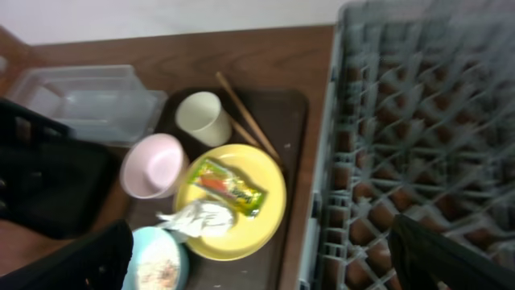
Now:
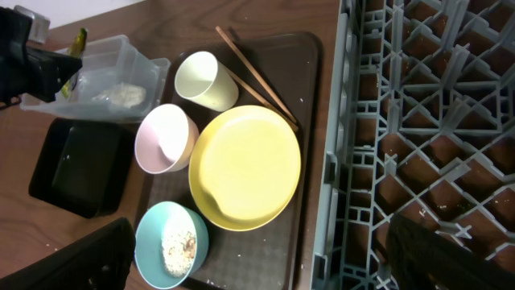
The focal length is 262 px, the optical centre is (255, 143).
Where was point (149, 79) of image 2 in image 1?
[143, 107]
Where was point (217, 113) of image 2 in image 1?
[209, 147]
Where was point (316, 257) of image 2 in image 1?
[301, 283]
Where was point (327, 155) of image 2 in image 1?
[314, 194]
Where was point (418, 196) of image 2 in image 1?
[384, 237]
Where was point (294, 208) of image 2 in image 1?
[275, 243]
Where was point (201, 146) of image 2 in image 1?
[191, 176]
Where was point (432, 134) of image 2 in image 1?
[395, 186]
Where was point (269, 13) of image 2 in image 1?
[264, 68]
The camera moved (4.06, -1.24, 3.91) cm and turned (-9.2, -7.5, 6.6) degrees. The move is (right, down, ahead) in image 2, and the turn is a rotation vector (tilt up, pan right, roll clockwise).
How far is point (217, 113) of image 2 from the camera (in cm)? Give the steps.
Same point in image 1: (209, 147)
Lens distortion: small
Corrected for the turn = (209, 147) rotated by (9.2, 7.5, -6.6) degrees = (242, 108)
Parallax in x = 242 - 217 = 25 px
Pixels from centre = 242 - 255 = -13 px
Depth = (focal length * move right - pixels from centre * move ahead) / parallax = (262 * 4.06 - (-13) * 3.91) / 25 = (1063.72 - (-50.83)) / 25 = 1114.55 / 25 = 44.6 cm
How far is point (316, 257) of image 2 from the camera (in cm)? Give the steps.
Same point in image 1: (301, 283)
Lens distortion: small
Corrected for the turn = (301, 283) rotated by (9.2, 7.5, -6.6) degrees = (346, 229)
Parallax in x = 346 - 316 = 30 px
Pixels from centre = 346 - 255 = 91 px
Depth = (focal length * move right - pixels from centre * move ahead) / parallax = (262 * 4.06 - 91 * 3.91) / 30 = (1063.72 - 355.81) / 30 = 707.91 / 30 = 23.6 cm
